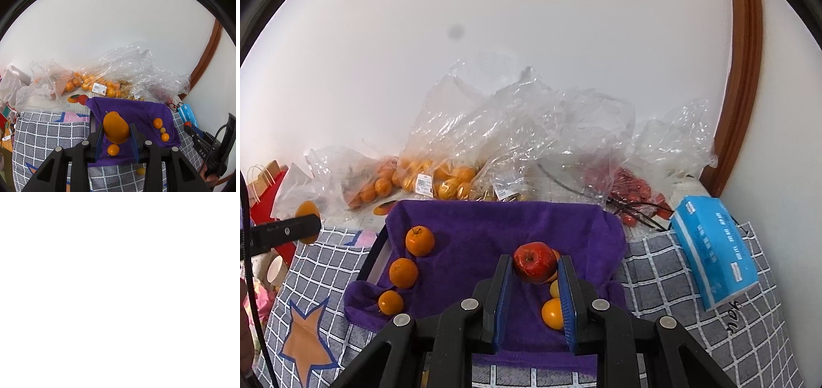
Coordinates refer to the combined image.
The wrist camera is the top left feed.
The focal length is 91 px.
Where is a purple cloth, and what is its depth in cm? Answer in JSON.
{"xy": [137, 109], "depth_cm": 35.2}
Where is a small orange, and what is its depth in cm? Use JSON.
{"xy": [141, 171], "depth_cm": 19.7}
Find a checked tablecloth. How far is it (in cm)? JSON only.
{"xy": [44, 133], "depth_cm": 20.1}
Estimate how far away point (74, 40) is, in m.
0.265
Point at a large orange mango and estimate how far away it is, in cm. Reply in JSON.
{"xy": [116, 129], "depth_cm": 10.5}
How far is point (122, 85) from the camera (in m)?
0.393
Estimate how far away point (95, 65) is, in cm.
30.6
